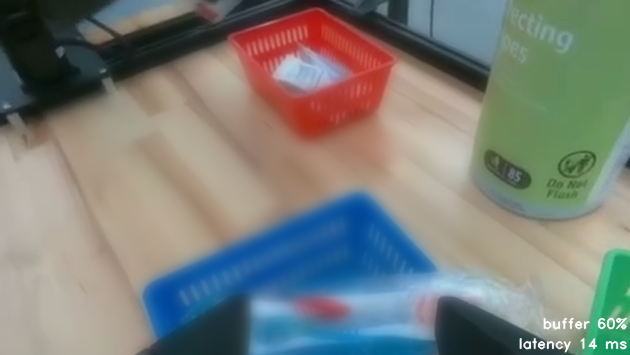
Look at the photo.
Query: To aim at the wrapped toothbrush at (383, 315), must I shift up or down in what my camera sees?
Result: down
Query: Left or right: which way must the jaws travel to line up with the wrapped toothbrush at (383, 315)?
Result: right
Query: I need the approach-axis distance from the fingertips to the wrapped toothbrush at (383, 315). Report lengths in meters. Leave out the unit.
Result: 0.095
